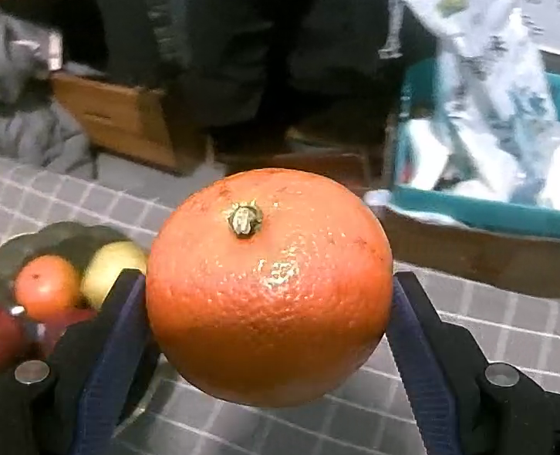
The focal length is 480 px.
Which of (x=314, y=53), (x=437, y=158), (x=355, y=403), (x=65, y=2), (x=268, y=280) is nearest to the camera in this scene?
(x=268, y=280)

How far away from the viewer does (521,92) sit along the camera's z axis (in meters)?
0.544

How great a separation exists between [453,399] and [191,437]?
0.986 feet

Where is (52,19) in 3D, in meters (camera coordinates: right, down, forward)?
(-0.547, -0.481, 0.962)

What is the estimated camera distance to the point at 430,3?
445 millimetres

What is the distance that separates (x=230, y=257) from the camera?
0.318 feet

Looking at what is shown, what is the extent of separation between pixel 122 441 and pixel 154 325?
29.0 cm

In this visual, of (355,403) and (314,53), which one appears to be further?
(314,53)

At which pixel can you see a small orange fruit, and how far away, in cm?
[46,285], 38.7 cm

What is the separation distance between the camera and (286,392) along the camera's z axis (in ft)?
0.327

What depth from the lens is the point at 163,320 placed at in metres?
0.101

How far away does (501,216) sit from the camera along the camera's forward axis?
1.631 feet

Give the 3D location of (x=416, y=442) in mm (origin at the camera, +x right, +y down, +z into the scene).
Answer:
(105, 170, 334)

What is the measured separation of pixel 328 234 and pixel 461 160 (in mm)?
525

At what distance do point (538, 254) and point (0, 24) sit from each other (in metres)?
1.008

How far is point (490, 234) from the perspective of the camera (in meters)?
0.523

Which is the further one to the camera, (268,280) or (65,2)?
(65,2)

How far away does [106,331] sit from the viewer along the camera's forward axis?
0.286 ft
